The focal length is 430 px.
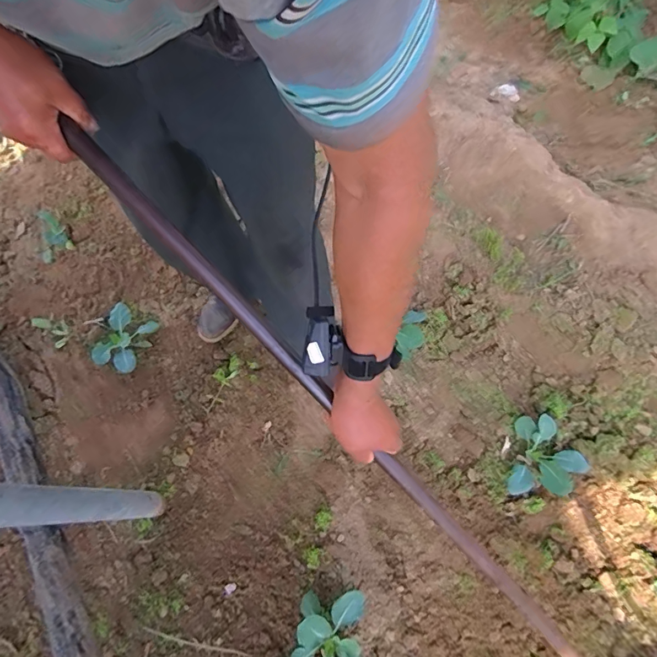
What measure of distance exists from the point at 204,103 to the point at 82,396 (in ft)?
3.18

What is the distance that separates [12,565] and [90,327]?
61.5 centimetres

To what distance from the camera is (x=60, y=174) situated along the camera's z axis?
145.9 cm

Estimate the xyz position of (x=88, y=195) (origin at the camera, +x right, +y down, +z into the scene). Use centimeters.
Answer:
(-81.3, -45.1, 145.2)

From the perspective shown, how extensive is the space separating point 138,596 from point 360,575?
52.6 centimetres

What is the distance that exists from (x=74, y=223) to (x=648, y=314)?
1702 millimetres

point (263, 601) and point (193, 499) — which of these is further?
point (193, 499)

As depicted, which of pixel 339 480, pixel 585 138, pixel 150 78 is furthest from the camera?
pixel 585 138

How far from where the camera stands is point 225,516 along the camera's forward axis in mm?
1059

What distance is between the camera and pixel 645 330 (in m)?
1.09

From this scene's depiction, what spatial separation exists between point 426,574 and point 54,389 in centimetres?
108.1

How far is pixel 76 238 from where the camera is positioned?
53.93 inches

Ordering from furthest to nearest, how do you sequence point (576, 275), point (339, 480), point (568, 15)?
point (568, 15) > point (576, 275) > point (339, 480)

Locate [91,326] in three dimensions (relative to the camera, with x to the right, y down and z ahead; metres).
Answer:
(-0.687, -0.006, 1.241)

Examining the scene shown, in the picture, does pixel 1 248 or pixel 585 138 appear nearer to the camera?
pixel 1 248

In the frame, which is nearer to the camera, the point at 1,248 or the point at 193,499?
the point at 193,499

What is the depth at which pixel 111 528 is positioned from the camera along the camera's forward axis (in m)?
1.06

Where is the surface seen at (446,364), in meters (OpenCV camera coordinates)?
(0.319, 0.096, 1.156)

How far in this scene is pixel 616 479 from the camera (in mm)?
1002

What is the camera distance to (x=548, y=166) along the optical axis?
1274 mm

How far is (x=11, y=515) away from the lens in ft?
1.94

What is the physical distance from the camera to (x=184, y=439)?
3.698 feet

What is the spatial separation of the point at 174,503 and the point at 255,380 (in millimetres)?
364
